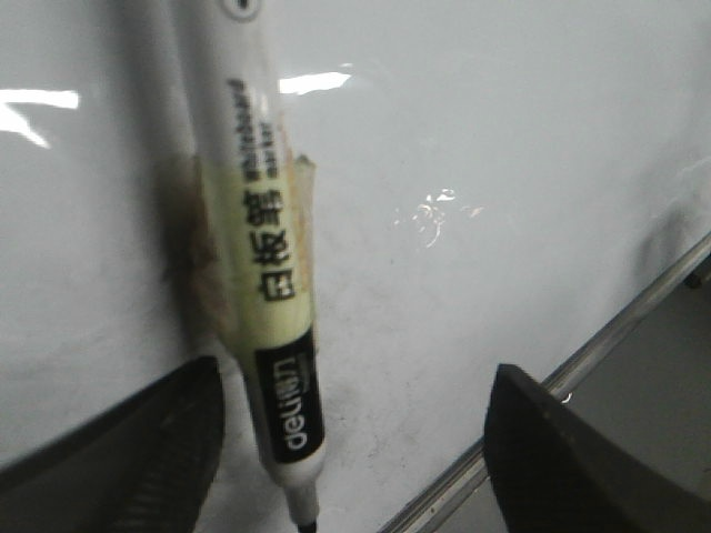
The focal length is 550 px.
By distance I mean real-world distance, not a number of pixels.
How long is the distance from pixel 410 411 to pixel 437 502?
2.18 inches

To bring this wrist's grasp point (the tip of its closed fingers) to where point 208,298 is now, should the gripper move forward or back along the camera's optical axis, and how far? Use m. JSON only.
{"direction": "back", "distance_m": 0.020}

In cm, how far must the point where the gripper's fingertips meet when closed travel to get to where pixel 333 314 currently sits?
2.6

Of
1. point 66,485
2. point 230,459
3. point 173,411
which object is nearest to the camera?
point 66,485

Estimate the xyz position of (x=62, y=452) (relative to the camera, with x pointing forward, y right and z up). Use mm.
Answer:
(95, -50, -36)

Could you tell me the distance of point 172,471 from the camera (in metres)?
0.086

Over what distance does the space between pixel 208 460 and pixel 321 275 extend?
0.046 m

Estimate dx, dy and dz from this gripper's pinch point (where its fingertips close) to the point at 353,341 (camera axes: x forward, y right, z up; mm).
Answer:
(31, 0, 7)

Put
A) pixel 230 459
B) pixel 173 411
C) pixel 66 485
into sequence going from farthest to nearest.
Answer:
pixel 230 459
pixel 173 411
pixel 66 485

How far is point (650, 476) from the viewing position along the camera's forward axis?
76 millimetres

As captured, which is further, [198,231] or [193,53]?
[198,231]

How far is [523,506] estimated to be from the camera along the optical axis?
96mm

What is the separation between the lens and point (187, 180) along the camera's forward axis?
0.319 ft

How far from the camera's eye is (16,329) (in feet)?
0.274

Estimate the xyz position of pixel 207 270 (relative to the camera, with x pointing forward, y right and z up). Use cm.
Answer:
(9.6, -2.6, -0.5)

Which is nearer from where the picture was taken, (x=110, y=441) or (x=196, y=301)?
(x=110, y=441)

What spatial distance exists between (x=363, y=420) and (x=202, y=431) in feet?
0.242

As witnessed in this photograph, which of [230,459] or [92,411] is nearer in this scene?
[92,411]

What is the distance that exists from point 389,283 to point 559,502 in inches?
3.04

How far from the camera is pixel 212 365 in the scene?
10.6 cm

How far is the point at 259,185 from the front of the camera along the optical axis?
0.084 m

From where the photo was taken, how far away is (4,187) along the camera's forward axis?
0.077 m

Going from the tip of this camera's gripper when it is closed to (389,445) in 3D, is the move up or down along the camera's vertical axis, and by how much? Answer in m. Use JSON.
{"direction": "down", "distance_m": 0.033}

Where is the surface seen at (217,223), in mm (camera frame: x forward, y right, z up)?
(87, -22, 3)

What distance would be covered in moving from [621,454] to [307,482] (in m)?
0.055

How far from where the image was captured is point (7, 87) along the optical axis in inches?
2.93

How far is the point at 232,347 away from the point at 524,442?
5.3 centimetres
